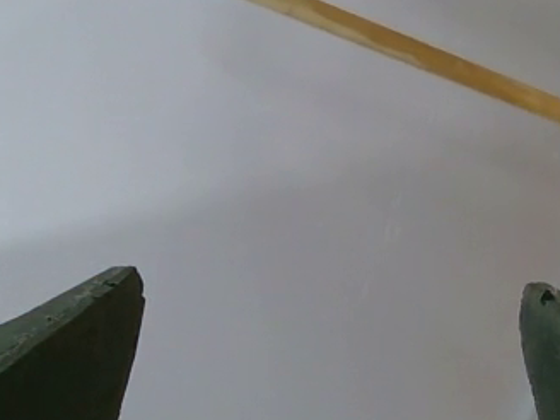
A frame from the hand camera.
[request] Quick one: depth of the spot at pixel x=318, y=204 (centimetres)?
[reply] Looks like 70.4 cm.
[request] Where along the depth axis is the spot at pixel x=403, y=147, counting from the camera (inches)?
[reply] Roughly 27.4 in from the viewpoint.
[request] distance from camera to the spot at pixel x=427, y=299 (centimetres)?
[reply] About 73.7 cm.
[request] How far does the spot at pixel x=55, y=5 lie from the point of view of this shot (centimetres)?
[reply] It's 64.5 cm away.
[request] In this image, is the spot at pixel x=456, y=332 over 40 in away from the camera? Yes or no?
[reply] no
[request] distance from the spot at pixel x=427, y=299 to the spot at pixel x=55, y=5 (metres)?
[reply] The distance is about 0.487 m.
